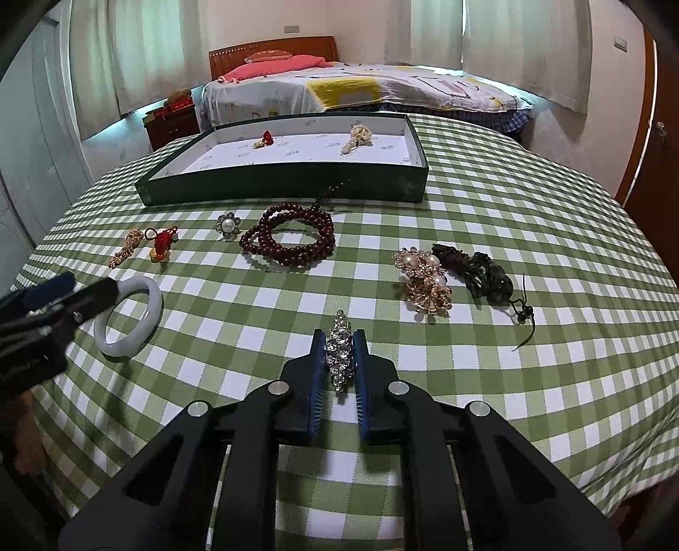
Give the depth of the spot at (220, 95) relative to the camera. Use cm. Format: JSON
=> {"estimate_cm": 125.3}
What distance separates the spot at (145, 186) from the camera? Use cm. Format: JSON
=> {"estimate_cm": 23.2}
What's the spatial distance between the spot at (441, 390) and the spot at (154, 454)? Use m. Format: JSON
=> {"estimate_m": 0.118}
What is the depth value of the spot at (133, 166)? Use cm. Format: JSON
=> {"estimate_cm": 42.5}
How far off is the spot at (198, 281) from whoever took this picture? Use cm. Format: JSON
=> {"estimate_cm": 16.7}
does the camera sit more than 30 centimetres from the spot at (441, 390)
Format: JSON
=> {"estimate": false}
